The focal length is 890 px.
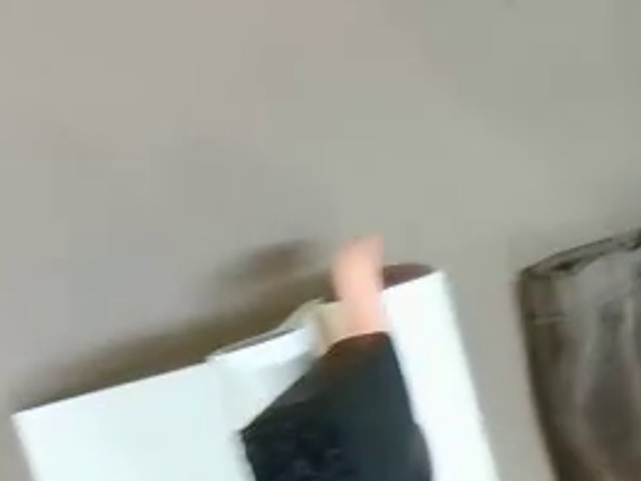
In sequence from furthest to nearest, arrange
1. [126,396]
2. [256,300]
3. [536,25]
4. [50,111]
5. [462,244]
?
[536,25] → [462,244] → [256,300] → [50,111] → [126,396]

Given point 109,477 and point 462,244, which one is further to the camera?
point 462,244

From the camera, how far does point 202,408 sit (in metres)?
0.264

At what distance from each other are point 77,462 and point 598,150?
0.946ft

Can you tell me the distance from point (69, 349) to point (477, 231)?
182 mm

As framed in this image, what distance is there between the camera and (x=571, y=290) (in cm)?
37.8

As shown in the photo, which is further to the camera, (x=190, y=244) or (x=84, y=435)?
(x=190, y=244)

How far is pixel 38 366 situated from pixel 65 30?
0.391 ft

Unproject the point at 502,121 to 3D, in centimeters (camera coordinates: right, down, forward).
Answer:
(8.1, -5.6, 40.0)

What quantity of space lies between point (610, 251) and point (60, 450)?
259mm

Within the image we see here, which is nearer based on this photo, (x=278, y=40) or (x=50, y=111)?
(x=50, y=111)

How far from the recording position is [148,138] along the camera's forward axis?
0.319 m

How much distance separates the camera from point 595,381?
0.385m

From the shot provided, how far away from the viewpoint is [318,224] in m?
0.347

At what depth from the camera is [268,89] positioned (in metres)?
0.345

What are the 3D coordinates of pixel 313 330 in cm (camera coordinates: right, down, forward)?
(-0.2, 2.5, 25.3)

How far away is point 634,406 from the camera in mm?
398

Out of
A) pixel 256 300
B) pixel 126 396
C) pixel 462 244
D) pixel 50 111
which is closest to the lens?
pixel 126 396

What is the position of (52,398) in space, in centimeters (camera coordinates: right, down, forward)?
(-9.1, 5.1, 28.9)

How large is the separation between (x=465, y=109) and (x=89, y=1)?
16.9 cm

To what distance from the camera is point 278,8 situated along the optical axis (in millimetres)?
352

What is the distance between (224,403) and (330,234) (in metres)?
0.106

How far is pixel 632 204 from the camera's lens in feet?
1.424
